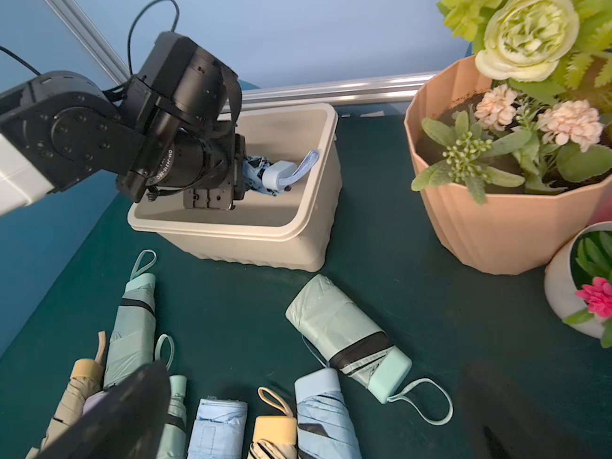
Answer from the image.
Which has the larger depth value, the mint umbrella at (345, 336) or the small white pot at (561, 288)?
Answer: the mint umbrella
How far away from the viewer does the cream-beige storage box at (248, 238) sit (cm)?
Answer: 38.7 cm
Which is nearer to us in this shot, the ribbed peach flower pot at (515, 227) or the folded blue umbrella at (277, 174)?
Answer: the ribbed peach flower pot
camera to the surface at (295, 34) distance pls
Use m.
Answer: 0.526 m
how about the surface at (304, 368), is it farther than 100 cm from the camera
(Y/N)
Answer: N
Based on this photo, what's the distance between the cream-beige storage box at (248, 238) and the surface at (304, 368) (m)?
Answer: 0.176 m
